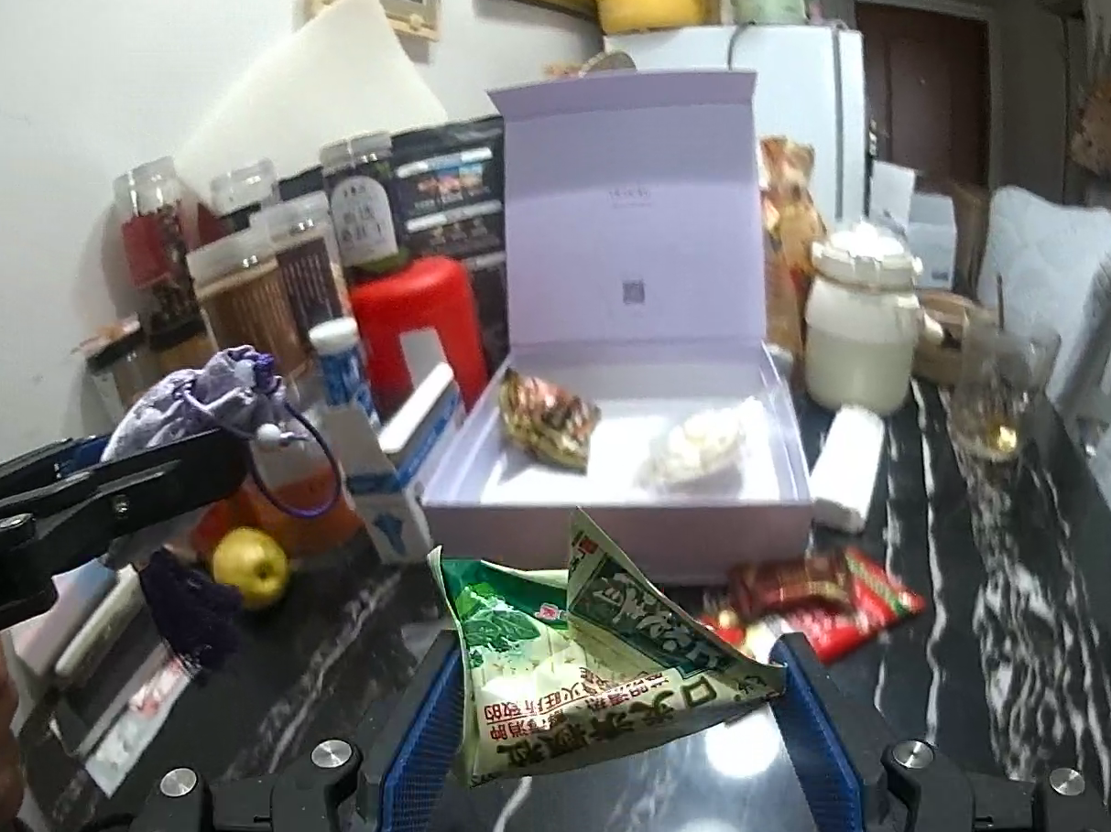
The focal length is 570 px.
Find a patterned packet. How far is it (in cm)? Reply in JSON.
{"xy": [549, 420], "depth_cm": 41.2}
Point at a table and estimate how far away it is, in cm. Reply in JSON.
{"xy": [1029, 599], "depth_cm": 28.0}
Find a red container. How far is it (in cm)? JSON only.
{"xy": [416, 324], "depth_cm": 38.2}
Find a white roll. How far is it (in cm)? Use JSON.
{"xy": [851, 461], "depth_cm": 37.5}
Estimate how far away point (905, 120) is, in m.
2.779
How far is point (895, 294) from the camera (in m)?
0.386
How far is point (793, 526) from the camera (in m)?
0.296
